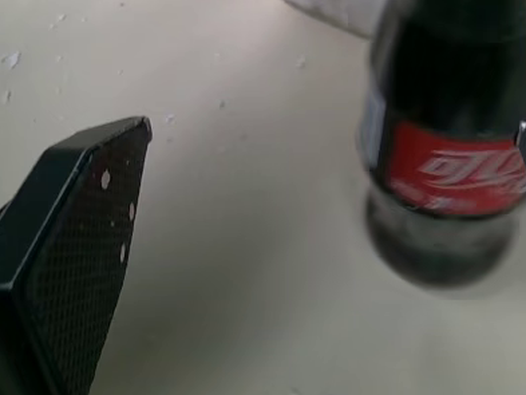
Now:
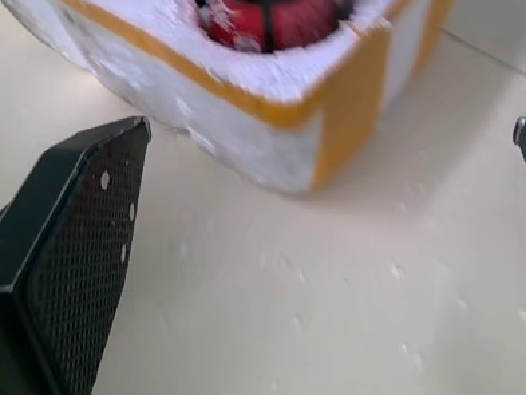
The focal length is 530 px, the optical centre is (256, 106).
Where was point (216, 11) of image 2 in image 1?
out of view
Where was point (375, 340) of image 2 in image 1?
out of view
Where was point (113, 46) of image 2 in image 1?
out of view
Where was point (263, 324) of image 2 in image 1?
[521, 215]
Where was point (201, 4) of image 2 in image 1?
out of view
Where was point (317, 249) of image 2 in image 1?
out of view
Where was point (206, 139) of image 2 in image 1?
hidden
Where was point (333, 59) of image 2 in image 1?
out of view
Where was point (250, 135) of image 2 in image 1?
out of view
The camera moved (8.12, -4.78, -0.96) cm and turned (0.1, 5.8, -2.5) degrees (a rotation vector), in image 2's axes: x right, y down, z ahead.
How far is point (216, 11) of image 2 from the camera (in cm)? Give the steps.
In image 1: out of view, so can't triangulate
Depth ≈ 20.2 cm
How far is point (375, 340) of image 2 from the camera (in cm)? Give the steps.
In image 1: out of view, so can't triangulate
Depth ≈ 22.6 cm
